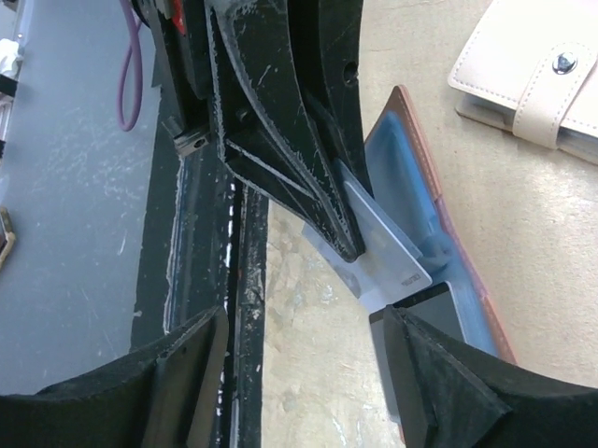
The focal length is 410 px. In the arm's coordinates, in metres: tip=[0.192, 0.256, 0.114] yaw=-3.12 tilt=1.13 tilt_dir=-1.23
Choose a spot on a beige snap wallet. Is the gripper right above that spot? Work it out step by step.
Beige snap wallet: at (575, 74)
Where the gripper would land: (407, 336)
Error right in the picture ≈ 0.102 m
Error up in the picture ≈ 0.112 m
Picture right, in the arm's axes = (cos(yaw), sin(yaw)) = (cos(-3.12), sin(-3.12)) = (-1.000, -0.022)
Picture up, in the arm's axes = (-sin(yaw), cos(yaw)) = (0.022, -1.000)
Move = error right * picture right + error up * picture up = 0.102 * (-1.000, -0.022) + 0.112 * (0.022, -1.000) = (-0.100, -0.114) m
Goal = tip + move = (0.192, 0.256) + (-0.100, -0.114) = (0.092, 0.142) m
Distance to move = sqrt((-0.100)^2 + (-0.114)^2) = 0.152 m
Lined up (within 0.02 m)? 0.152 >= 0.02, so no
